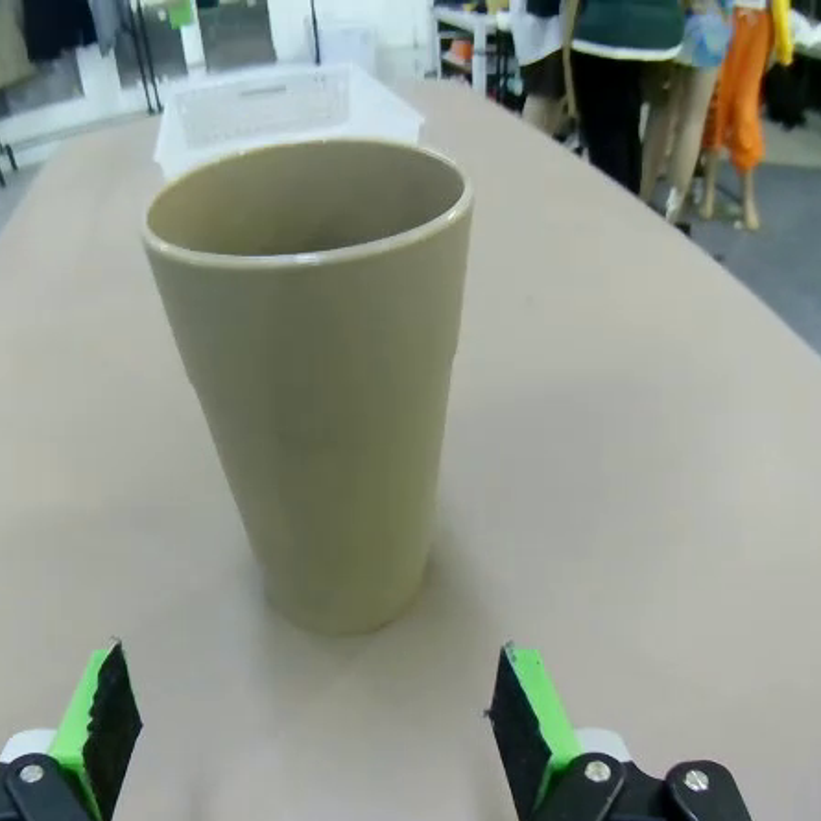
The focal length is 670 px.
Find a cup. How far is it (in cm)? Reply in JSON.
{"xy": [310, 259], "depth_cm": 13.1}
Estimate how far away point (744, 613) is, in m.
0.231
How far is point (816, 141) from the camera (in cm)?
317.2
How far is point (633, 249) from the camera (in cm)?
44.5
